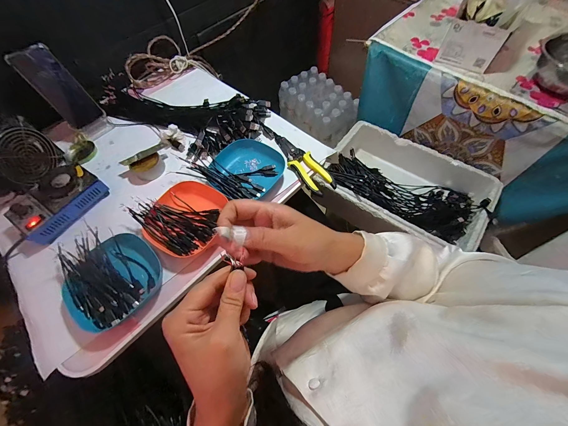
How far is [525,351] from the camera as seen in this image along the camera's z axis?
0.562 ft

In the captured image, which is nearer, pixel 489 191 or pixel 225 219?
pixel 225 219

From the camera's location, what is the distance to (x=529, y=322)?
0.185m

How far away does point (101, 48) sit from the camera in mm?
628

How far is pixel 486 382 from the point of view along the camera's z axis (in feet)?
0.587

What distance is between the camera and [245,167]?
0.525 metres

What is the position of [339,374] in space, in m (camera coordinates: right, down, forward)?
(0.054, 0.157, 0.243)

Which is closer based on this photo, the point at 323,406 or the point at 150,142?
the point at 323,406

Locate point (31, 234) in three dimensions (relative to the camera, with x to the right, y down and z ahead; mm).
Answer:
(-441, 37, 435)

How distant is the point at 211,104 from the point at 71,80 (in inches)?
12.09

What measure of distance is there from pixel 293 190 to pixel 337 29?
0.892 metres

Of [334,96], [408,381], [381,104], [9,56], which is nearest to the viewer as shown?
[408,381]

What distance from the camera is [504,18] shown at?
2.040 ft

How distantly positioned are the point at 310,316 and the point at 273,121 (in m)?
0.433

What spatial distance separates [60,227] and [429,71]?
88.5cm

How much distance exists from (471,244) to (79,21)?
104.3 cm

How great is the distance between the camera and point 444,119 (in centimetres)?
67.0

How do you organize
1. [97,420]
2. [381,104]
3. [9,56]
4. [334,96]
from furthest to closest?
[334,96]
[381,104]
[9,56]
[97,420]

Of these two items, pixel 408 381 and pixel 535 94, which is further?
pixel 535 94

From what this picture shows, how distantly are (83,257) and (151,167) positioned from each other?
20.6cm

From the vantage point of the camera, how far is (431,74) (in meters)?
0.625

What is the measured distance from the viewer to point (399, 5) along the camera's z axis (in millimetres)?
798

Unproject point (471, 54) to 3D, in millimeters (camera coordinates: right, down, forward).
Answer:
(441, -373, 588)
